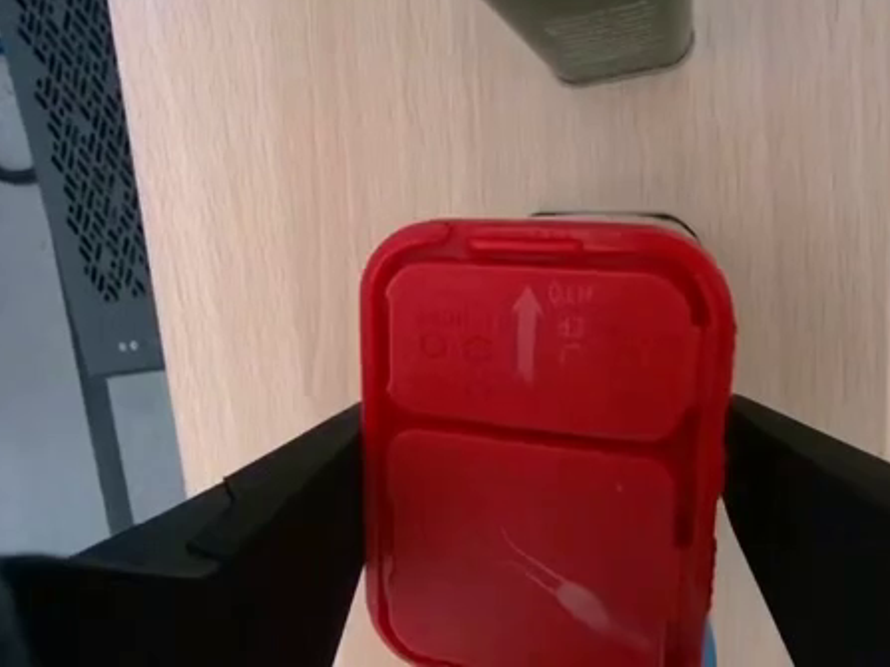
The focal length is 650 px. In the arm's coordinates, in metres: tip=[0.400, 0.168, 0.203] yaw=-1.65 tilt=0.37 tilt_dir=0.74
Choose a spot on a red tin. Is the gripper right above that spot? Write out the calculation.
Red tin: at (542, 446)
Going straight down, the gripper lands at: (558, 427)
Error right in the image ≈ 0.004 m
Error up in the image ≈ 0.005 m (measured parallel to the ground, though from here the point appears below the landing spot)
Image right, in the arm's axes = (cos(yaw), sin(yaw)) = (cos(-1.65), sin(-1.65)) = (-0.079, -0.997)
Image up, in the arm's axes = (-sin(yaw), cos(yaw)) = (0.997, -0.079)
Move = error right * image right + error up * image up = 0.004 * (-0.079, -0.997) + 0.005 * (0.997, -0.079) = (0.005, -0.004) m
New position = tip + move = (0.400, 0.168) + (0.005, -0.004) = (0.405, 0.164) m
Distance to move = sqrt(0.005^2 + (-0.004)^2) = 0.006 m
Lined up (within 0.02 m)? 0.006 < 0.02, so yes
